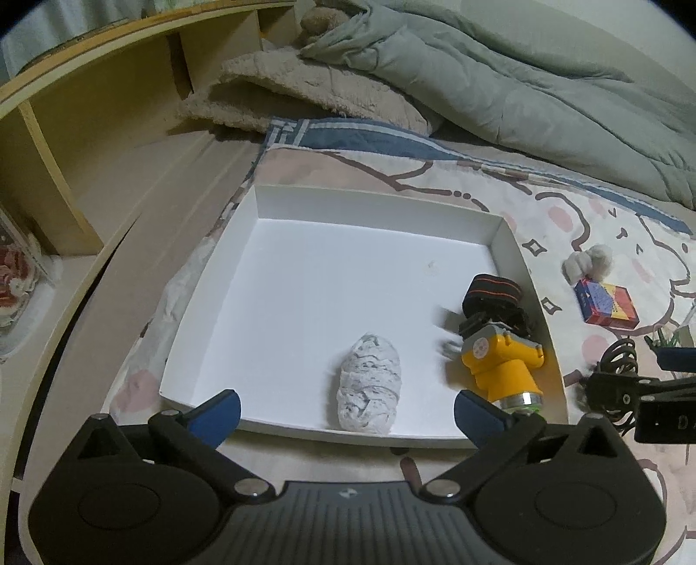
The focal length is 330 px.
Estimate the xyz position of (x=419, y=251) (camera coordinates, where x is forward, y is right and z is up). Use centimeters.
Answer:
(38.1, 8.6, 8.0)

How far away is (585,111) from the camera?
0.50 metres

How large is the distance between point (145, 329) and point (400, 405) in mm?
256

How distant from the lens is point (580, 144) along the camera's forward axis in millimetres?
512

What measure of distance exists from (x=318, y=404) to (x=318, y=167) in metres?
0.36

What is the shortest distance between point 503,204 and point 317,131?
0.34 m

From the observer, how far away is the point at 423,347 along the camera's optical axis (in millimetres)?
301

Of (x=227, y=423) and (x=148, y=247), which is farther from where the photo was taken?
(x=148, y=247)

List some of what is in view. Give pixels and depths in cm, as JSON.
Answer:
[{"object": "yellow headlamp", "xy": [500, 361], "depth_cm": 24.3}, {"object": "colourful card box", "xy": [607, 302], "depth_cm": 31.7}, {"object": "rolled white cloth", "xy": [369, 387], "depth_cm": 23.1}, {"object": "white box", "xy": [379, 204], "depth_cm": 37.5}]

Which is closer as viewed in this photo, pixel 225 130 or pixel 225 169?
pixel 225 169

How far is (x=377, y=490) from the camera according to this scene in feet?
0.20

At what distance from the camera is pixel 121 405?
0.23 m

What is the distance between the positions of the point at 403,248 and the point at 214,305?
226 millimetres

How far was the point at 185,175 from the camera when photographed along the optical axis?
48.4cm

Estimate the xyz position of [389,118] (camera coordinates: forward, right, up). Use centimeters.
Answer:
(50.1, 7.4, 35.7)

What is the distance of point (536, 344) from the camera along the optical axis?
26.1 centimetres

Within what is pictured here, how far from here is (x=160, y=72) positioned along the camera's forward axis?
1.940ft
